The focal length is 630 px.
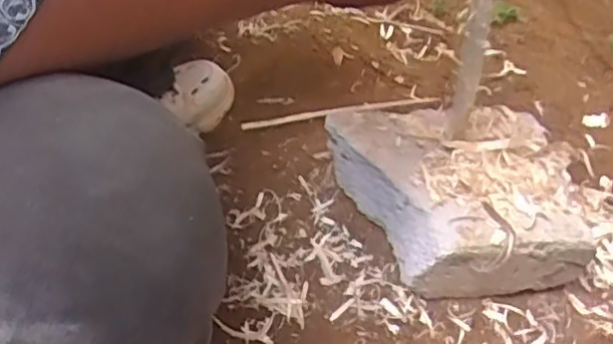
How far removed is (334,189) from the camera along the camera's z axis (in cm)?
71.0

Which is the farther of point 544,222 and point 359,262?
point 359,262

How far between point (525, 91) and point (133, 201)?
818mm

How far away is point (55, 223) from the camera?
0.220m

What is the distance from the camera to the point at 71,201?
222 millimetres

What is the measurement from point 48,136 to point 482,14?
422 millimetres

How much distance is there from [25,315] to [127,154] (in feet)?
0.219

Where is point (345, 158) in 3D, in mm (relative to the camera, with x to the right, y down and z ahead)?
(42, -14, 670)

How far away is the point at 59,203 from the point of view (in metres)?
0.221

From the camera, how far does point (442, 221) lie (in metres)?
0.559

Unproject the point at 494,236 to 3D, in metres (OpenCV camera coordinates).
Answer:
(0.161, 0.055, 0.543)

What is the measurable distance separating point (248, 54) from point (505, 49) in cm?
43.8

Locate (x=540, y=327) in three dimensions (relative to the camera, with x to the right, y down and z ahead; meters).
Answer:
(0.209, 0.139, 0.565)

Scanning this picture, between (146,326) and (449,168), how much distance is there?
40.6cm

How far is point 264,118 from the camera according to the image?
2.651ft

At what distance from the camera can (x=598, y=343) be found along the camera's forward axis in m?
0.549

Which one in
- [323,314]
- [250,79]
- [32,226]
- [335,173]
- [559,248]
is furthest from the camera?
[250,79]

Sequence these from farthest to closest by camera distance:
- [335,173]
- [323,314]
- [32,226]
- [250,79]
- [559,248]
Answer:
[250,79]
[335,173]
[323,314]
[559,248]
[32,226]

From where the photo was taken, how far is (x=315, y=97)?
826 mm

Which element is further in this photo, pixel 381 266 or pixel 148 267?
pixel 381 266

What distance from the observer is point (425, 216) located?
1.892 ft

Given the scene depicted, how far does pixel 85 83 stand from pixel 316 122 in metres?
0.534

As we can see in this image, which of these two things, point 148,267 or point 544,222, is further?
point 544,222
